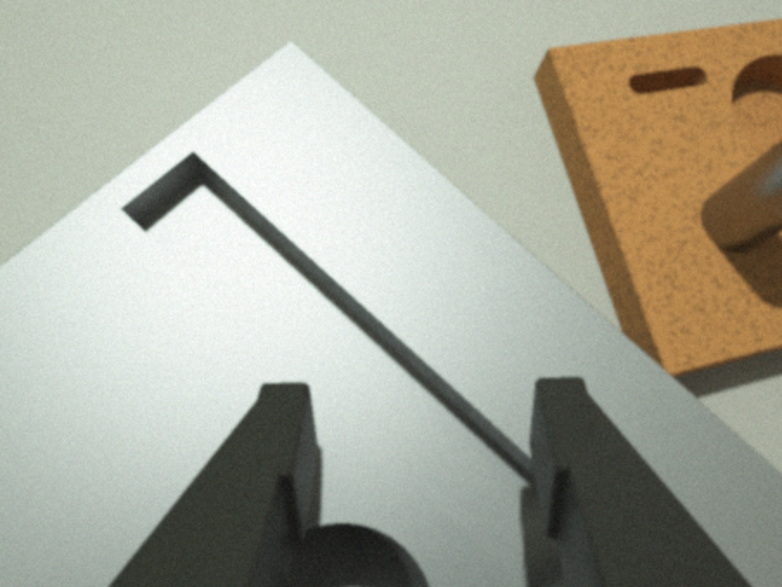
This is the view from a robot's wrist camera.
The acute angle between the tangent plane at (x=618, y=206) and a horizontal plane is 1°.
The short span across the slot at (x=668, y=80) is 0.7 centimeters.
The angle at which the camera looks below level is 71°.
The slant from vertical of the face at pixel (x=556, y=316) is 90°.
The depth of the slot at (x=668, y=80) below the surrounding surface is 1.2 centimeters.
